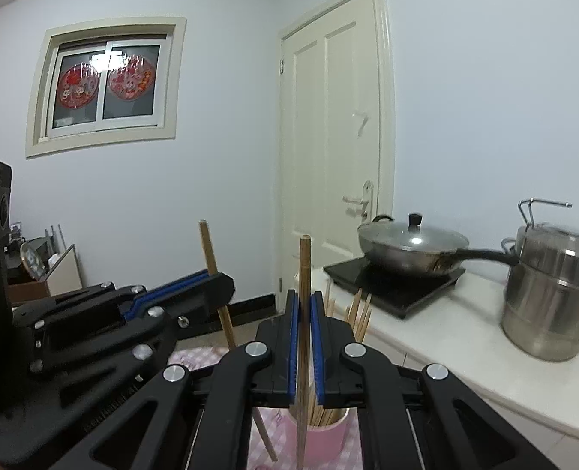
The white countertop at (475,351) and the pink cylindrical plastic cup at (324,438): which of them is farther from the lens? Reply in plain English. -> The white countertop, I'd say.
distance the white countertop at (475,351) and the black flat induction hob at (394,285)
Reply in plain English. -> My estimate is 26.8cm.
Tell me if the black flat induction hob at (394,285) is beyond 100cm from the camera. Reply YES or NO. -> NO
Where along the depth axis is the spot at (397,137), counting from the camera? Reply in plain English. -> Around 92.5cm.
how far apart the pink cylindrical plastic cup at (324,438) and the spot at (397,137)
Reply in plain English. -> They're about 99.6cm apart.
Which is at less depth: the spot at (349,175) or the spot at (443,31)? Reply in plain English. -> The spot at (443,31) is nearer the lens.
